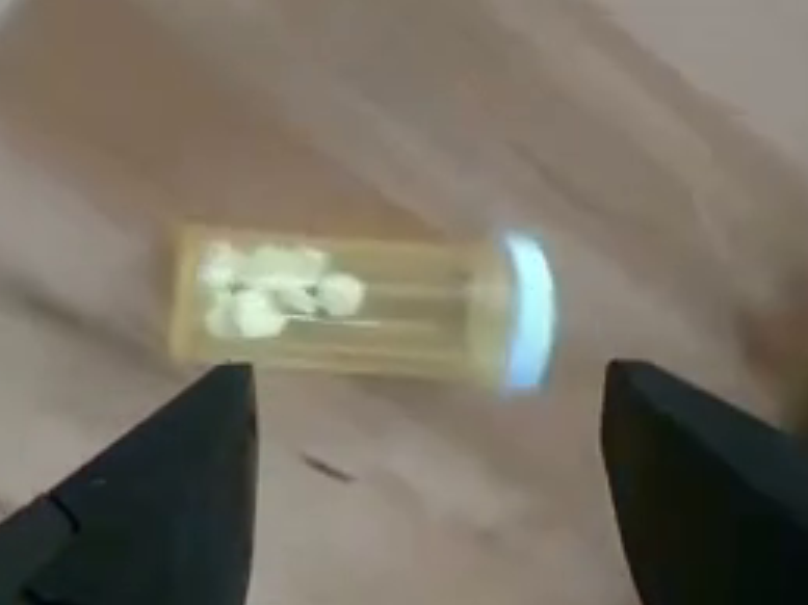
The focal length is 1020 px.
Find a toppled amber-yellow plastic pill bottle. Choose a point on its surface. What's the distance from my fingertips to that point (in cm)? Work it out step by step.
Where the fingertips would meet: at (447, 403), depth ≈ 10.9 cm
Toppled amber-yellow plastic pill bottle: at (363, 304), depth ≈ 19.1 cm
Forward = object depth - fingertip depth = 19.1 - 10.9 = 8.2 cm
Right of the fingertips ≈ -0.8 cm
Down from the fingertips ≈ -0.5 cm
Total distance = √(forward² + right² + down²) = √(8.2² + (-0.8)² + (-0.5)²) = 8.3 cm
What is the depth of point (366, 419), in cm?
19.9
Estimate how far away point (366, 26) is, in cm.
17.6
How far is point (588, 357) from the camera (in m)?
0.208
